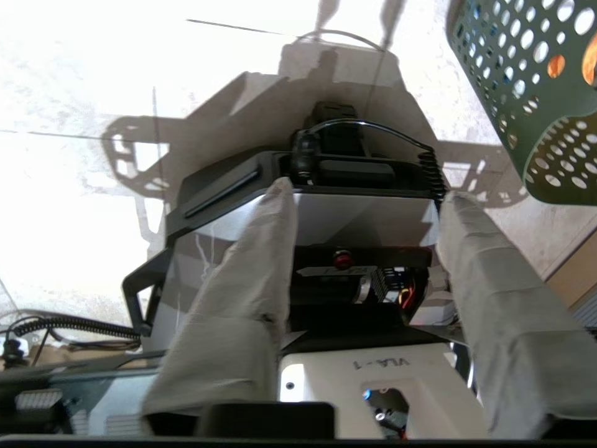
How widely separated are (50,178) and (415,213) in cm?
62.1

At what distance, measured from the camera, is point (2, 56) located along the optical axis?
1.980 feet

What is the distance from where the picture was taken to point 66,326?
3.169 feet

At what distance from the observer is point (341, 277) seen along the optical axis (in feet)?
1.799

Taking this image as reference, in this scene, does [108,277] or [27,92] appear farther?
[108,277]

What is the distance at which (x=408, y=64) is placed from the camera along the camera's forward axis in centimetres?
63.8

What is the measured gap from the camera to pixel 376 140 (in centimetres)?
71.0

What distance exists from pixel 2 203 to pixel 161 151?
0.309m

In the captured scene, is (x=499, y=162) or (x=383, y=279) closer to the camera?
(x=383, y=279)

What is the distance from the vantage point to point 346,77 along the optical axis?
651 mm

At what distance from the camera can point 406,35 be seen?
60.8cm

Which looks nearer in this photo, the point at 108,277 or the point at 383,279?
the point at 383,279

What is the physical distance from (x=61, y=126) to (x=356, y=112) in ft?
1.545

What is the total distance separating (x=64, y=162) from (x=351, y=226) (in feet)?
1.690

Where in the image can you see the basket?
[562, 155]

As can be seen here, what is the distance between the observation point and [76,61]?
617 mm

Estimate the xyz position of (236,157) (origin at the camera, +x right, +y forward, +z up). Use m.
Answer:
(-0.104, 0.706, 0.115)

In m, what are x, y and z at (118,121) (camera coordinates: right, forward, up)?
(-0.288, 0.678, 0.166)
